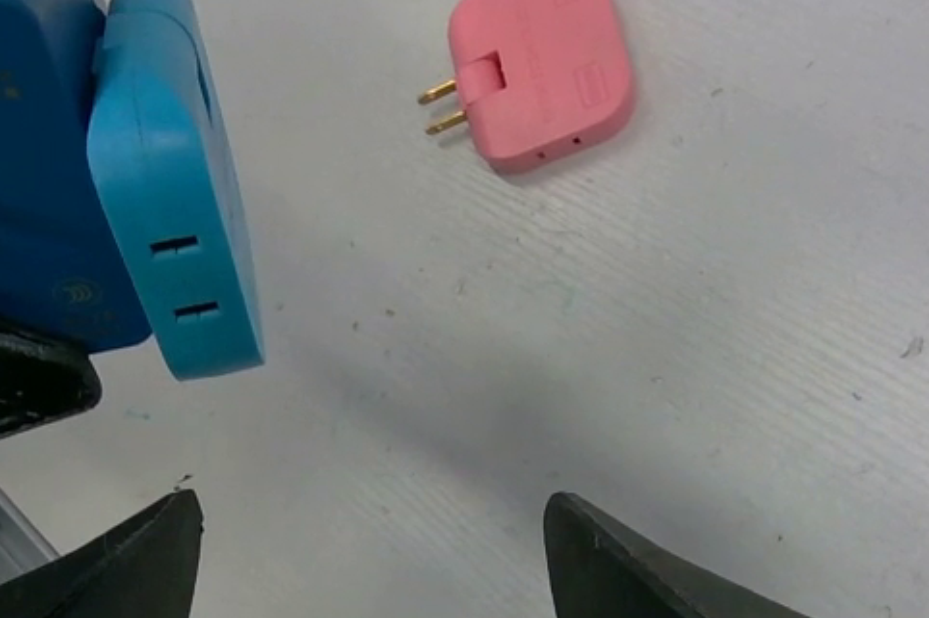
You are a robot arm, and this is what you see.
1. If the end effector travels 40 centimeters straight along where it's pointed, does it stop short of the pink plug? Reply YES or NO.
NO
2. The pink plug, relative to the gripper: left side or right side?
right
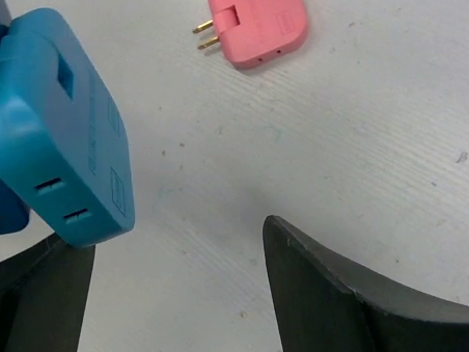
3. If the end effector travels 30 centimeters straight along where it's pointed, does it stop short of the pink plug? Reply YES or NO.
NO
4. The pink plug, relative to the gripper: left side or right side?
right
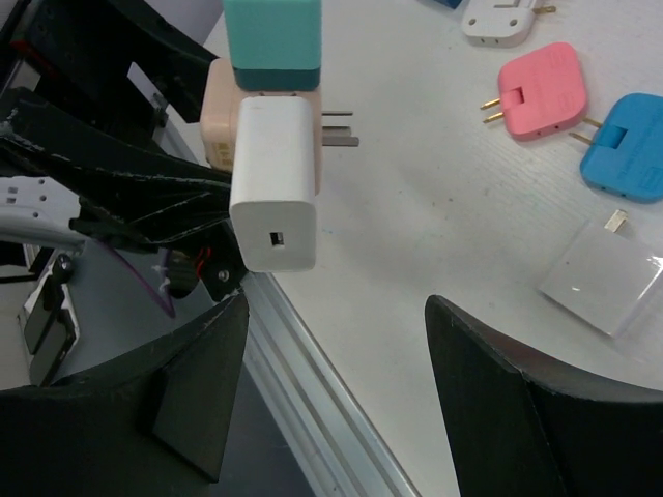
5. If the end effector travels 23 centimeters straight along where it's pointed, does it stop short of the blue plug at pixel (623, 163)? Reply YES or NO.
NO
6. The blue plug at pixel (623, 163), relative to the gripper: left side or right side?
right
